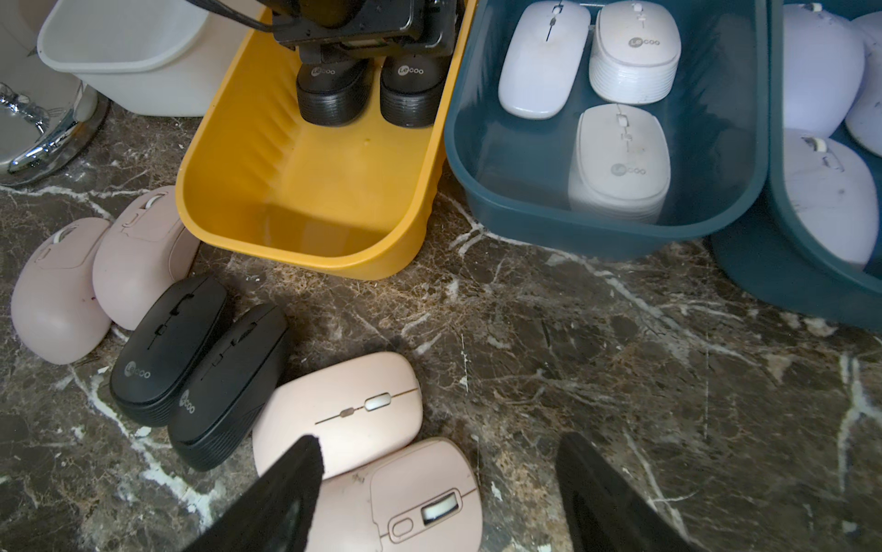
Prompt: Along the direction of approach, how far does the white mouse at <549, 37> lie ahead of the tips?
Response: 228 mm

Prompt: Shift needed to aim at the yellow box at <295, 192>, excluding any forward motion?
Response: left: 123 mm, up: 29 mm

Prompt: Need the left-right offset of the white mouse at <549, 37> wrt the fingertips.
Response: right: 83 mm

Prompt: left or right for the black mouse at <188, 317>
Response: left

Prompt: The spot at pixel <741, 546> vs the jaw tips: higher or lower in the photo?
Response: lower

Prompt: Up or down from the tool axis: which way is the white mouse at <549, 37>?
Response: up

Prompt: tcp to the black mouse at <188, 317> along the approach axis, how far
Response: 117 mm

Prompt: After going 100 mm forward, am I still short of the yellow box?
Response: yes

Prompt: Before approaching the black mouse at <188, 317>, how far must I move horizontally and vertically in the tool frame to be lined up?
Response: left: 177 mm, down: 34 mm

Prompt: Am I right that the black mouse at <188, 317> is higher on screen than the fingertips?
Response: yes

